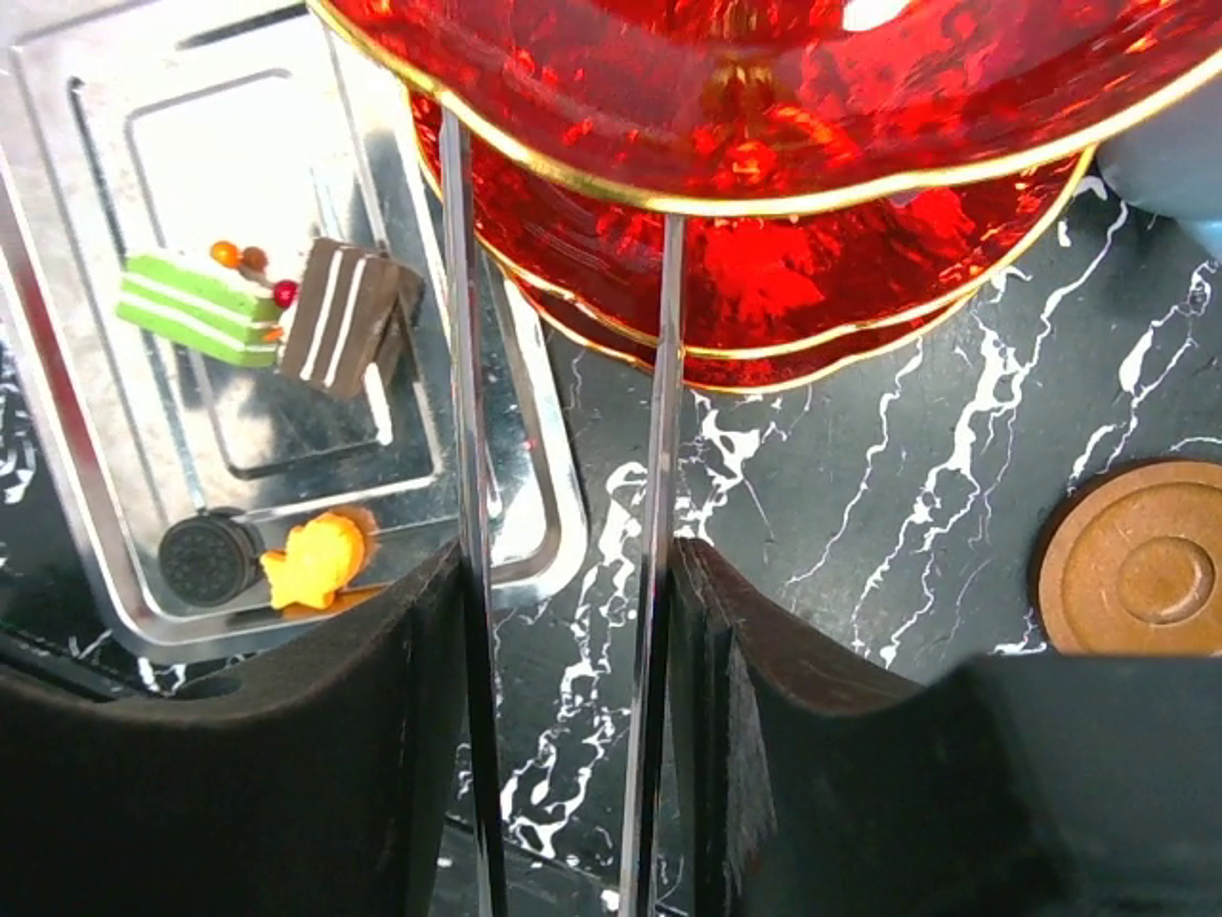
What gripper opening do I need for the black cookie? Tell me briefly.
Something like 4.8 cm.

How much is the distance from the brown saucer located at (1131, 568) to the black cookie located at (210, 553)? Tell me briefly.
Best guess: 43.0 cm.

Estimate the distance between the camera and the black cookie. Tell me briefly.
Roughly 36.6 cm from the viewpoint.

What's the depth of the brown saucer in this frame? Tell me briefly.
About 33.1 cm.

